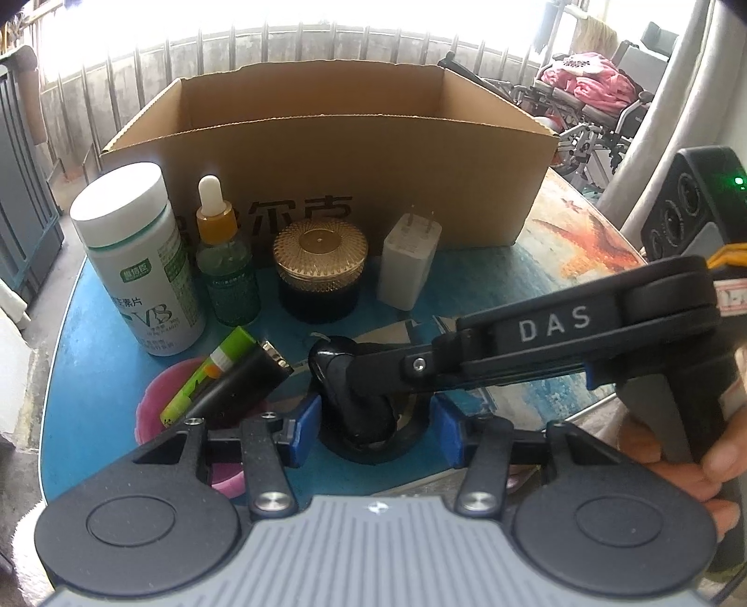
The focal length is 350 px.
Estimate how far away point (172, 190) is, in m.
0.168
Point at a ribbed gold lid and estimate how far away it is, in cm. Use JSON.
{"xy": [320, 256], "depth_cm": 19.6}
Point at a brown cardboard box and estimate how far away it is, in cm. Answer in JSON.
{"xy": [276, 158], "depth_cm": 18.0}
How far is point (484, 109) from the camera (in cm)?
28.4
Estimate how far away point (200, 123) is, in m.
0.302
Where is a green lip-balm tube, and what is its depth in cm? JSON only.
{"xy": [239, 342], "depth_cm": 15.9}
